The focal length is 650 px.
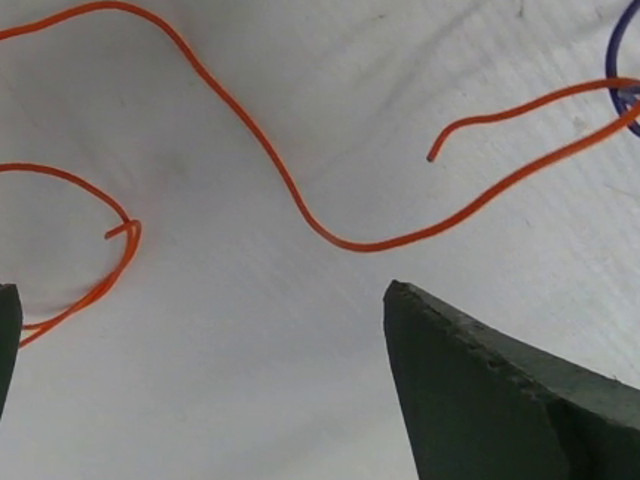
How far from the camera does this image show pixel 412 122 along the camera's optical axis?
167 millimetres

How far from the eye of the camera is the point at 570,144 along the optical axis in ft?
0.56

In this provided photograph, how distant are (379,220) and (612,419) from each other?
4.17 inches

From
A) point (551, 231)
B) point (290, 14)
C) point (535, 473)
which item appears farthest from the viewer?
point (551, 231)

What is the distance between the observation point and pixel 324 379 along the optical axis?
0.21m

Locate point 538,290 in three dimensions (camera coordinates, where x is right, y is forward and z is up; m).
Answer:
(0.059, 0.192, -0.014)

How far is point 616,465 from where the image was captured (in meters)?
0.07

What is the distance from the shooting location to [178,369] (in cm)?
20.9

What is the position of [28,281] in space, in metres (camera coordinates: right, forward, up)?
(-0.092, 0.193, -0.013)

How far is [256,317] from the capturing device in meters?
0.20

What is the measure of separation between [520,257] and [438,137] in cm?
4.4

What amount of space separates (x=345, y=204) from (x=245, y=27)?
0.05 metres

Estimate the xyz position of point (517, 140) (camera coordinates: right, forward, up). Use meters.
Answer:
(0.048, 0.169, 0.025)

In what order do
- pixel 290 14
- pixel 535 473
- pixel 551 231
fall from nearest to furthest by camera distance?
pixel 535 473, pixel 290 14, pixel 551 231

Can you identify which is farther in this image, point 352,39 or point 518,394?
point 352,39

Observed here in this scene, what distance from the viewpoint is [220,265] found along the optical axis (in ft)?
0.62

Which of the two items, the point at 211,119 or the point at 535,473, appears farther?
the point at 211,119

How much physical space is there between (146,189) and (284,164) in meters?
0.04

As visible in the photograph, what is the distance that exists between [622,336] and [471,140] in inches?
3.01

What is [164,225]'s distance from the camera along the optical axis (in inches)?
7.17

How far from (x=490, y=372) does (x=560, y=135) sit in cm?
9.0

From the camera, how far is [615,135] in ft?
0.56

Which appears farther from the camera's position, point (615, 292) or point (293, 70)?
point (615, 292)
